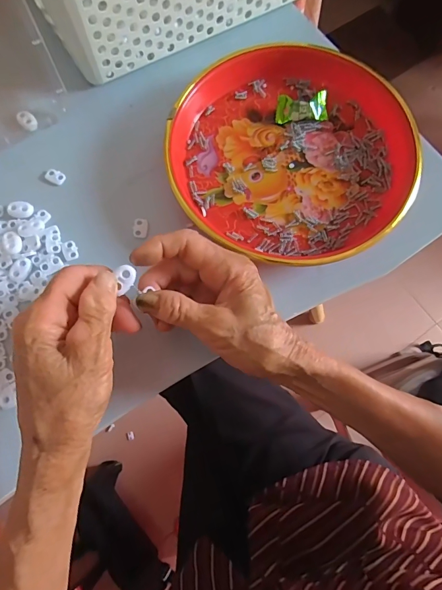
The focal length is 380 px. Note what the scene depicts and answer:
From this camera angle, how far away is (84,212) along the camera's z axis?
13.54 inches

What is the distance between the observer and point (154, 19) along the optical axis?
343 mm

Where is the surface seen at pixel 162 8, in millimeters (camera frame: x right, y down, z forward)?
(-52, -256, 336)

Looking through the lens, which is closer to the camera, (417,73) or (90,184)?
(90,184)

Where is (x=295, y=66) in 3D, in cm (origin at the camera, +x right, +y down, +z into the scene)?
(7.3, -22.5, 37.0)

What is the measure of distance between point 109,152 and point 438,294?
138.0 cm

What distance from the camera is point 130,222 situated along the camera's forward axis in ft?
1.117

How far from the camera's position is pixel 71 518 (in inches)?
9.05

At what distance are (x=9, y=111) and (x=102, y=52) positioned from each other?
10.8 cm

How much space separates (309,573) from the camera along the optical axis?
37.6cm

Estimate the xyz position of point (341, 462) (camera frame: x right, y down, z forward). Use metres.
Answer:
(0.134, 0.187, 0.420)

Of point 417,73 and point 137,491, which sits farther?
point 417,73

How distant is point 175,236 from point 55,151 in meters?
0.189

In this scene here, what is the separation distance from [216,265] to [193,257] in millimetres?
17

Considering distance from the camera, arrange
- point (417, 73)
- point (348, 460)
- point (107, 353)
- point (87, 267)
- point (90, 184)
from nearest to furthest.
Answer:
point (107, 353)
point (87, 267)
point (90, 184)
point (348, 460)
point (417, 73)

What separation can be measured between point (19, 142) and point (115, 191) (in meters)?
0.106

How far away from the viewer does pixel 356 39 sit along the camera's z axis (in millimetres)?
1480

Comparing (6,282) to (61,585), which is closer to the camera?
(61,585)

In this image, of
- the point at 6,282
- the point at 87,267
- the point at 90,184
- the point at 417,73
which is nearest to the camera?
the point at 87,267

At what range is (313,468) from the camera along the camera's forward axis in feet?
1.369

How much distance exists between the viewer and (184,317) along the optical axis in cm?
25.0

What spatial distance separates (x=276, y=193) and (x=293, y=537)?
339 mm

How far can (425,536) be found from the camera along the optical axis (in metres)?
0.379
